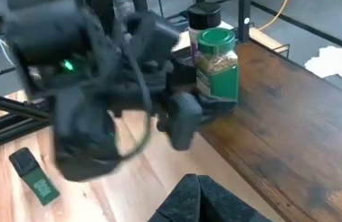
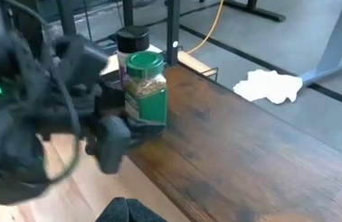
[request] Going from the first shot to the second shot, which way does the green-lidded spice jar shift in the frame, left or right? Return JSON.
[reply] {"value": "left"}
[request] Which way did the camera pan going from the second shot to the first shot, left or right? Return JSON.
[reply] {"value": "left"}
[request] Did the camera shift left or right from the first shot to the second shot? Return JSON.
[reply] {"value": "right"}
